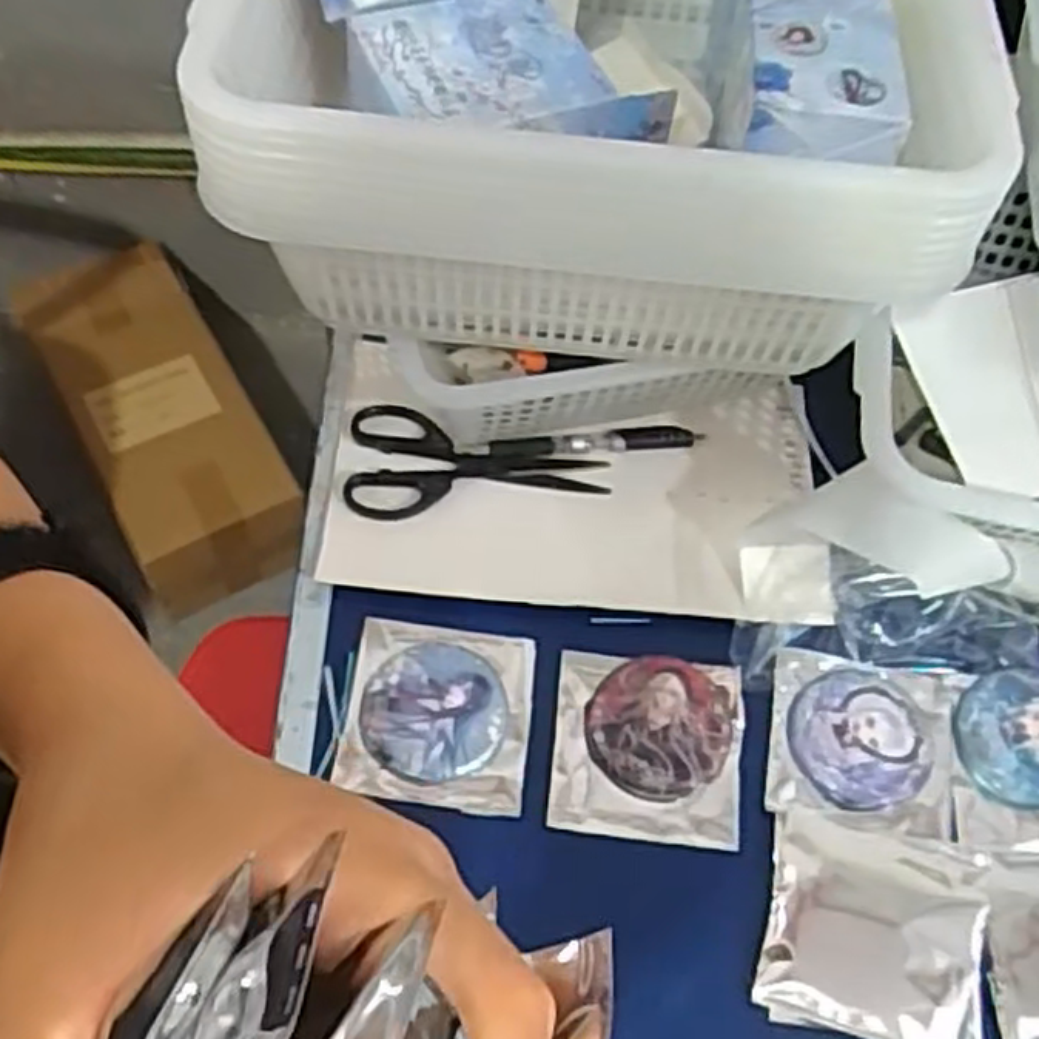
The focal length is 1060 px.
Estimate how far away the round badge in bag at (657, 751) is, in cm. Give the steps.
Opposite edges: (648, 654), (648, 843)
Physical size parallel to the image plane ≈ 9.5 cm
Apparent size = 843 − 654 = 189 px
Distance = focal length × physical size / apparent size = 1060 × 9.5 / 189 = 53.3 cm
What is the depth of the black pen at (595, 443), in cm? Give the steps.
Opposite edges: (487, 448), (702, 434)
Physical size parallel to the image plane ≈ 12.7 cm
Apparent size = √((702 − 487)² + (448 − 434)²) = 215 px
Distance = focal length × physical size / apparent size = 1060 × 12.7 / 215 = 62.6 cm
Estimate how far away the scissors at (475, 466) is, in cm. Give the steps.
Opposite edges: (342, 489), (609, 489)
Physical size parallel to the image plane ≈ 15.5 cm
Apparent size = 609 − 342 = 267 px
Distance = focal length × physical size / apparent size = 1060 × 15.5 / 267 = 61.5 cm
